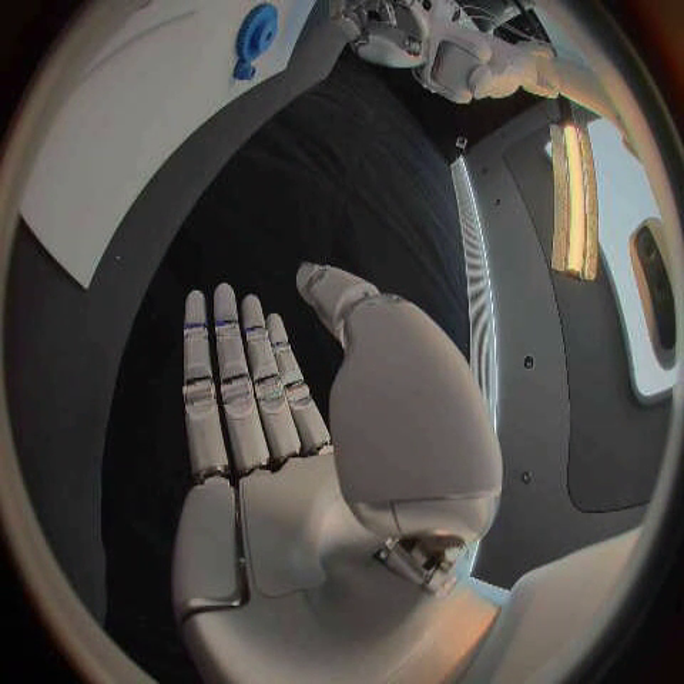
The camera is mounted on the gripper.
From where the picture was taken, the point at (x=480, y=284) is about 1.266 meters away.
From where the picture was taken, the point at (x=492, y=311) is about 1.193 meters away.
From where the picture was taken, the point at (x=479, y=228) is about 1.367 meters away.
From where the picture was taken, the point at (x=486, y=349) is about 1.131 meters away.
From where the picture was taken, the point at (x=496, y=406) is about 1.026 meters away.
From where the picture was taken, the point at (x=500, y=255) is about 1.165 meters away.
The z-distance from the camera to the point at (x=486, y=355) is 1.120 meters.
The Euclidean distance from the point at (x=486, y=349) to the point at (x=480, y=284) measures 0.446 meters.
